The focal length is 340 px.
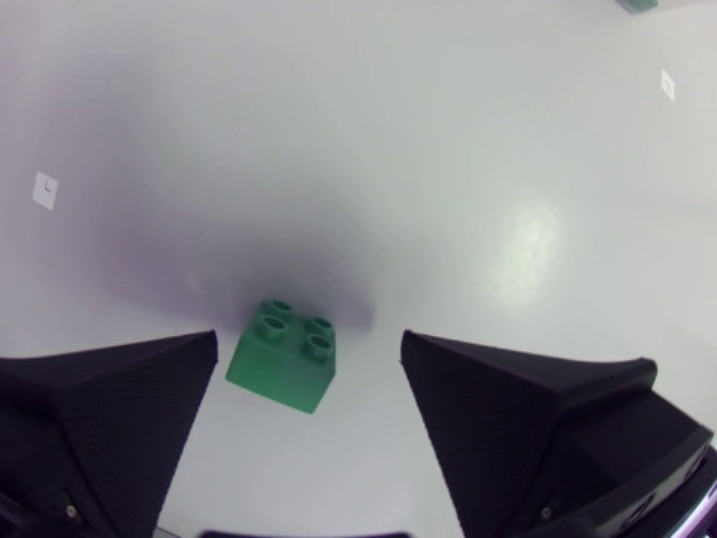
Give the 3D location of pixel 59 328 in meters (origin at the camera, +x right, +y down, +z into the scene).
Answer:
(-0.153, 0.034, 0.124)

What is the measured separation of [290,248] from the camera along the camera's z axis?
12.3cm

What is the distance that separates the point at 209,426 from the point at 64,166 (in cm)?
14.3

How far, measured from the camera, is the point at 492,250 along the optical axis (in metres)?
0.128

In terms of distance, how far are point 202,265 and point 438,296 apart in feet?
0.305

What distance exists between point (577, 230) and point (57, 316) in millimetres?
255

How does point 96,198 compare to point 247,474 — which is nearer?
point 96,198

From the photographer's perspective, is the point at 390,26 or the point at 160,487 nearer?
the point at 160,487

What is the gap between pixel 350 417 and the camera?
143 mm

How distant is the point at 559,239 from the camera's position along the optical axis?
13.0 centimetres

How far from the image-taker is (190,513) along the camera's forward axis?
0.161 m

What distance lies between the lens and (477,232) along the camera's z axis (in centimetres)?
12.6

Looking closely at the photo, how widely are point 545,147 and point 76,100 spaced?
206 mm

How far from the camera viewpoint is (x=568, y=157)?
121 millimetres

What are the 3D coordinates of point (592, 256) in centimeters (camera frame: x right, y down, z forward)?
(11.2, -0.4, 13.3)

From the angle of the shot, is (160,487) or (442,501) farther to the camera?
(442,501)

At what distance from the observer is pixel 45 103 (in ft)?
0.314

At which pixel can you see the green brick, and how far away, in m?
[283, 356], 0.099 m
